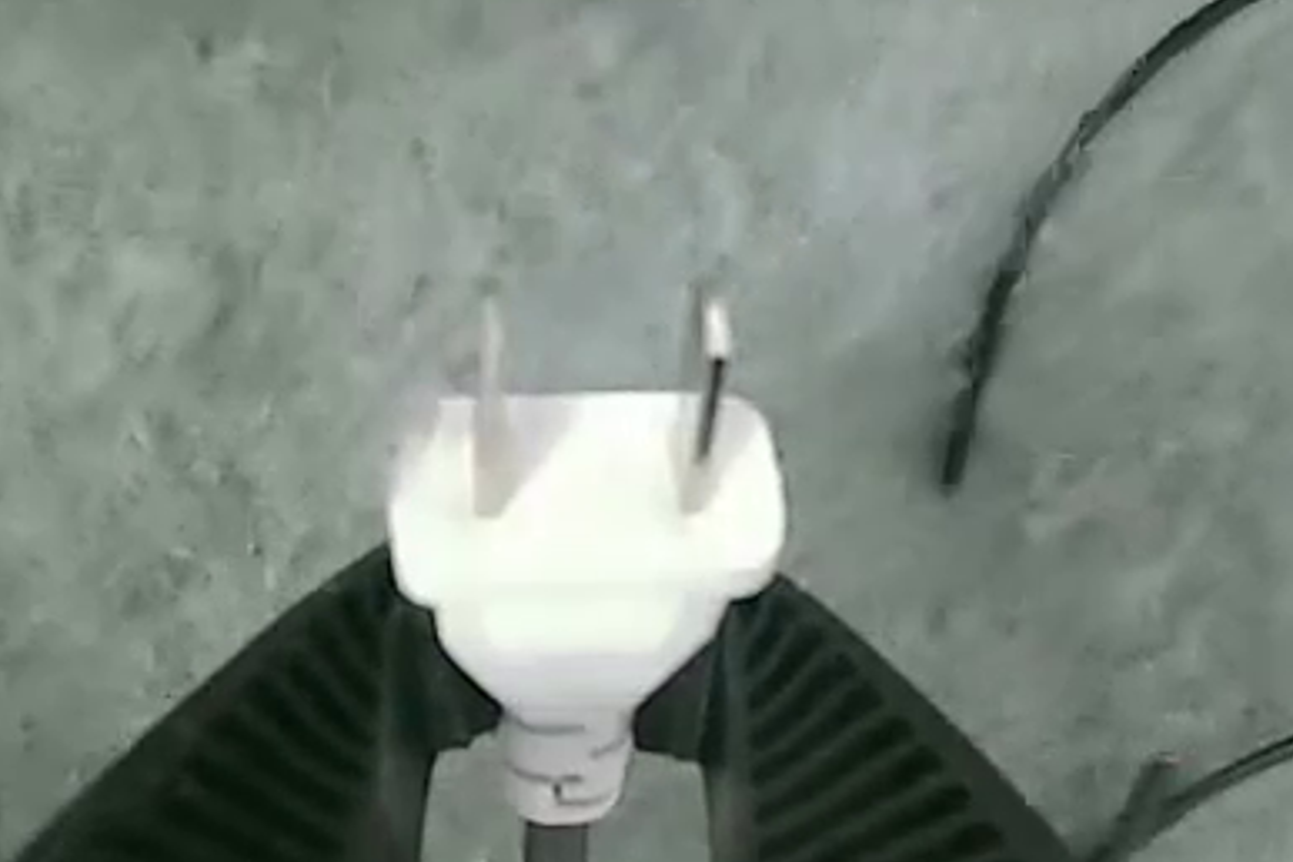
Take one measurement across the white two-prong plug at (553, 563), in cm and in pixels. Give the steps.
Actual size ≈ 2.8 cm
Opposite edges: (397, 569), (777, 556)
Size in pixels = √((777 - 397)² + (569 - 556)²) = 380 px
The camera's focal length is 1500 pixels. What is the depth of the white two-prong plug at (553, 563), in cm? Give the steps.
Depth = focal length × actual size / size in pixels = 1500 × 2.8 / 380 = 11.1 cm
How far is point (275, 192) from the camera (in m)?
0.24
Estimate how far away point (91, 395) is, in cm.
23.5
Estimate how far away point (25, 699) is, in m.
0.24
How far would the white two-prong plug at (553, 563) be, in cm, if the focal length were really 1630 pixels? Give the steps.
Depth = focal length × actual size / size in pixels = 1630 × 2.8 / 380 = 12.0 cm
